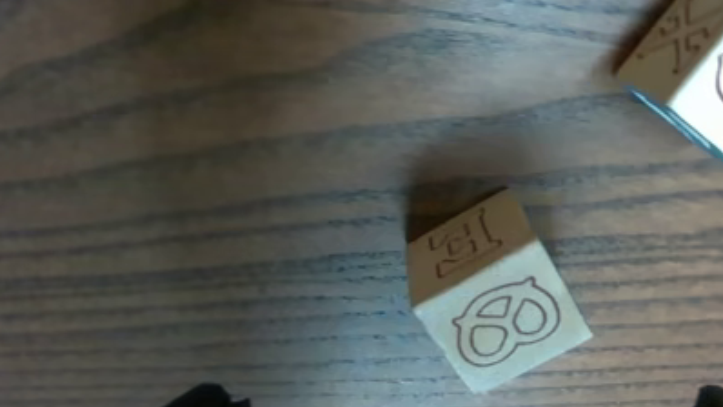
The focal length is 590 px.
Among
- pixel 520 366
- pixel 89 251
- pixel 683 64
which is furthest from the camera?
pixel 89 251

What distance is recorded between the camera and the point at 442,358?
0.163m

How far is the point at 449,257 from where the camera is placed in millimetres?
130

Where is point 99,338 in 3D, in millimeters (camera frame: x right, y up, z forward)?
(-67, -35, 164)

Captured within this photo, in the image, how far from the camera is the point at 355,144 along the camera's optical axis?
0.461 ft

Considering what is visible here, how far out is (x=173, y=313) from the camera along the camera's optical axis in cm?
16.0

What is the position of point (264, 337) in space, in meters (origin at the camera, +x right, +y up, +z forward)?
(-0.025, -0.036, 0.162)

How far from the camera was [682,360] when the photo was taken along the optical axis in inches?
6.33

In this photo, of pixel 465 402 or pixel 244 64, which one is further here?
pixel 465 402

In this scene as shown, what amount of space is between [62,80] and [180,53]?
1.04 inches

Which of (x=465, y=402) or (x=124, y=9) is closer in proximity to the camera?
(x=124, y=9)

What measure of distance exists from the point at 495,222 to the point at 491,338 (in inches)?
1.03

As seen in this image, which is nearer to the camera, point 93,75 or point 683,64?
point 683,64

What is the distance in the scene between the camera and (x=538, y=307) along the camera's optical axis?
12.1 centimetres

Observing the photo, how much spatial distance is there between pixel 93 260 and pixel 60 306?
0.016 metres

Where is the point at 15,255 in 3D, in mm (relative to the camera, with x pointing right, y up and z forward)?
(-83, -13, 155)

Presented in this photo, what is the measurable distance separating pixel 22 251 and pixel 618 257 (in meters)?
0.149

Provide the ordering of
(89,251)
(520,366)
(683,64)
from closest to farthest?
1. (683,64)
2. (520,366)
3. (89,251)

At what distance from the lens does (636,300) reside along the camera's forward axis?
154 mm

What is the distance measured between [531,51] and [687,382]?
111mm

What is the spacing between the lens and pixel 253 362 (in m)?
0.165

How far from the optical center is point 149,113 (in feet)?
0.460
